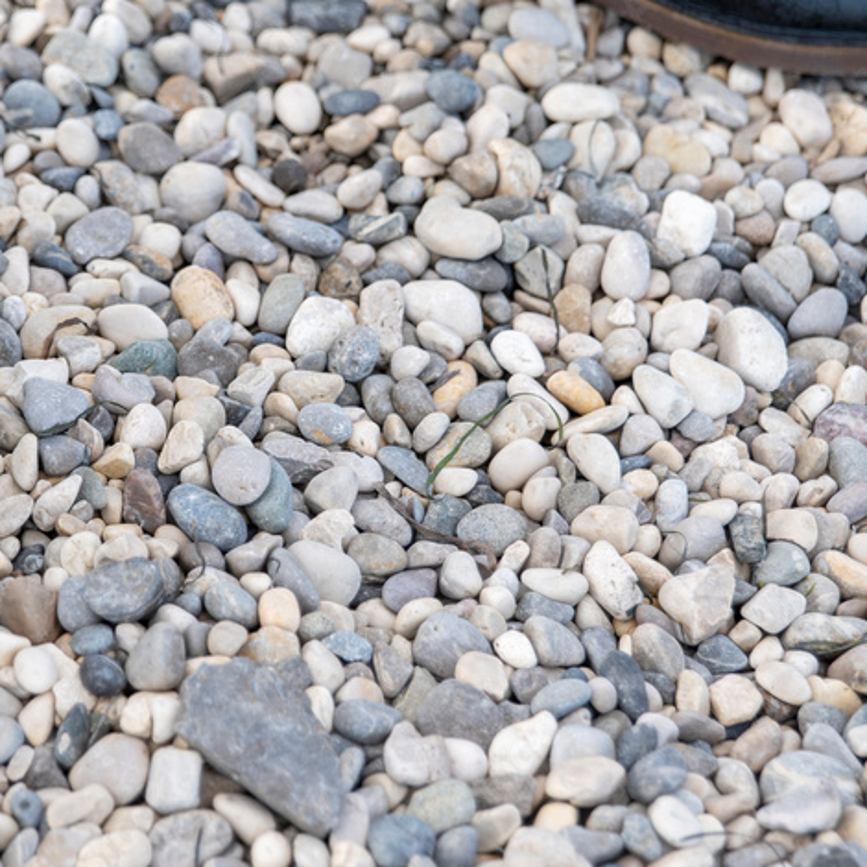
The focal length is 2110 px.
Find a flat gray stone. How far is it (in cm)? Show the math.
Pixel: (264, 742)
Edges: (198, 672), (336, 819)
Span in the image = sqrt((336 - 198)^2 + (819 - 672)^2) = 202 px
Physical span ≈ 5.5 cm
Depth = focal length * physical span / span in the image = 2110 * 5.5 / 202 = 57.5 cm
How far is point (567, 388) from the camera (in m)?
0.678
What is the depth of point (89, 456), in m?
0.648
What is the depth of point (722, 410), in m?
0.681
